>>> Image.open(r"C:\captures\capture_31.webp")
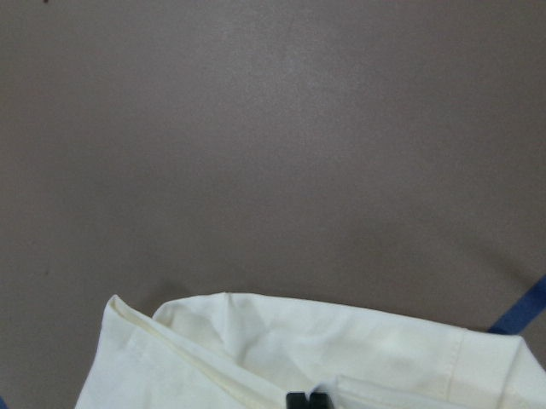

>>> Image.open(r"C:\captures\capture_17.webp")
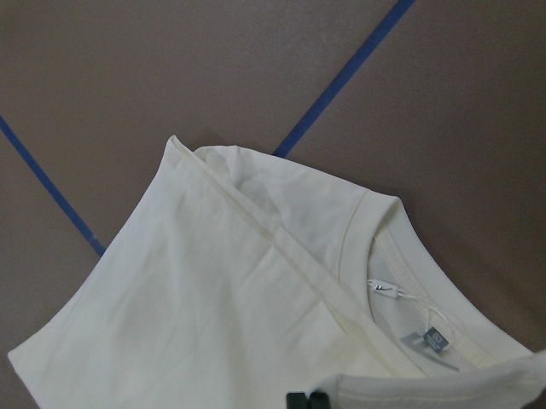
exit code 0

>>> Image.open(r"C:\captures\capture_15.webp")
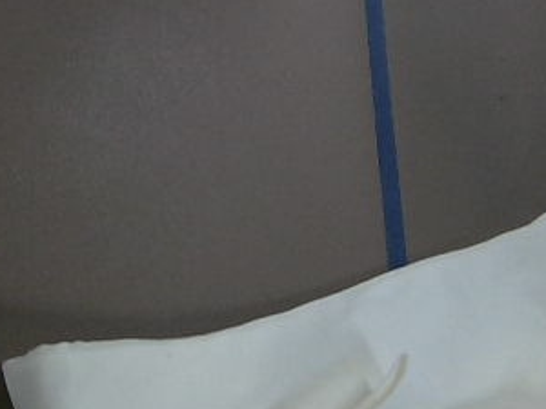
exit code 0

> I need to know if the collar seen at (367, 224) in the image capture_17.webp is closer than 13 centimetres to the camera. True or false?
false
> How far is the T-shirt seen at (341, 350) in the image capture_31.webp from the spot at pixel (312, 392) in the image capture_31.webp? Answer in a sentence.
The distance from the T-shirt seen at (341, 350) in the image capture_31.webp to the spot at pixel (312, 392) in the image capture_31.webp is 3 centimetres.
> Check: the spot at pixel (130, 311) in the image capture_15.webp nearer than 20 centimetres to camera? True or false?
false
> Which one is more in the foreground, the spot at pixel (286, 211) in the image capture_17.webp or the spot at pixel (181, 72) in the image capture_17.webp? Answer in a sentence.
Between the spot at pixel (181, 72) in the image capture_17.webp and the spot at pixel (286, 211) in the image capture_17.webp, the nearer to the camera turns out to be the spot at pixel (286, 211) in the image capture_17.webp.
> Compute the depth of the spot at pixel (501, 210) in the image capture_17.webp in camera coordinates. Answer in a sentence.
Measured from the camera, the spot at pixel (501, 210) in the image capture_17.webp is 26 centimetres away.
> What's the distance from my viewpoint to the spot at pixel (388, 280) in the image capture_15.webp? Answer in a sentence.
Measured from the camera, the spot at pixel (388, 280) in the image capture_15.webp is 33 centimetres away.
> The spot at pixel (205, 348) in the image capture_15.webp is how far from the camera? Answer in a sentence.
From where the picture was taken, the spot at pixel (205, 348) in the image capture_15.webp is about 27 centimetres away.
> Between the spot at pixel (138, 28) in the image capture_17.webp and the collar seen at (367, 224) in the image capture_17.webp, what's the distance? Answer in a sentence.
distance from the spot at pixel (138, 28) in the image capture_17.webp to the collar seen at (367, 224) in the image capture_17.webp is roughly 28 centimetres
